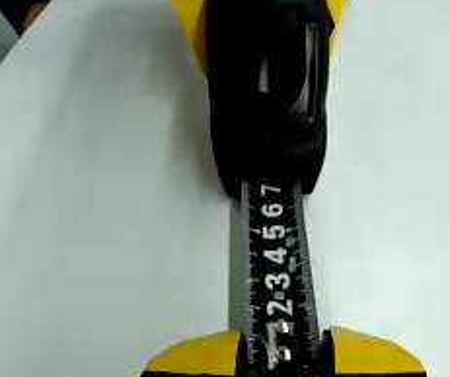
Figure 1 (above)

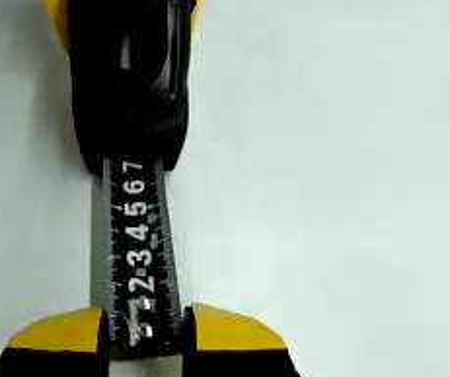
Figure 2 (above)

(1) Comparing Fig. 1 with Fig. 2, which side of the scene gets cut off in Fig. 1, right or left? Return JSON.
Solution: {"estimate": "right"}
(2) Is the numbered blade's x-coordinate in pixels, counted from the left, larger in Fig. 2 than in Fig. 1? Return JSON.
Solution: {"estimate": "no"}
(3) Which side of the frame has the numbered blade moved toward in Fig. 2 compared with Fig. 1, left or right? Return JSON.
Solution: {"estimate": "left"}
